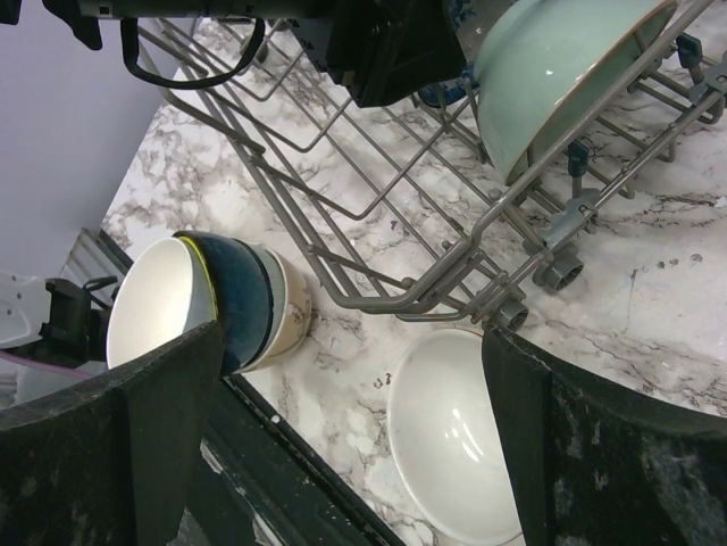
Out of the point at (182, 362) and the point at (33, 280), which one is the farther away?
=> point at (33, 280)
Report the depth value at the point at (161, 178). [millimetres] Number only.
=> 649
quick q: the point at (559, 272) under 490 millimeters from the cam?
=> yes
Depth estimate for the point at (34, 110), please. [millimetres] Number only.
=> 629
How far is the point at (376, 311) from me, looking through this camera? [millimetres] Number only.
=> 220
